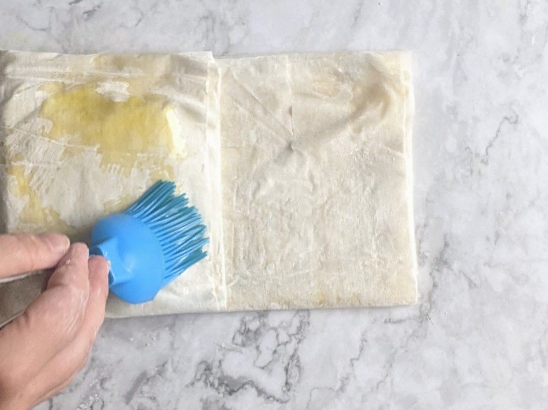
Could you tell me how long the brush bristles is in the real world (centimetres)? Digits only. -> 4.3
How broad is the blue silicone pastry brush (centimetres)? Digits only. -> 4.1
How far does the blue silicone pastry brush located at (150, 242) sit from the brush bristles located at (172, 226) (centimetres)? Digits only. -> 1.7
